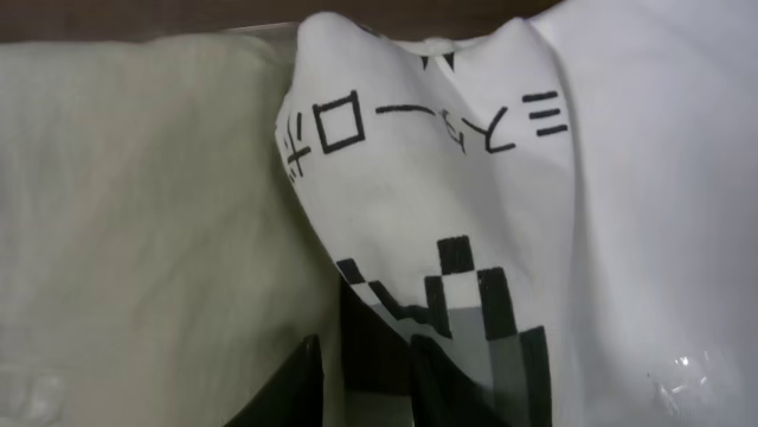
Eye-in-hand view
how far in front of the tool tip is the cream garment at 141,214, along the approach
Roughly is fine. Tell me briefly. 0.02 meters along the approach axis.
Am I to the right of the cream garment at 141,214, meaning I should slide left? yep
Does the ray from the fingers go within 0.044 meters of the white printed garment at 641,178? nope
Is the white printed garment at 641,178 beyond where the jaws end up after a 0.029 meters advance along their pointing direction? yep
In camera terms, does the TCP go up or down to point at the cream garment at 141,214? Tell me briefly. Up, as the camera sees it.
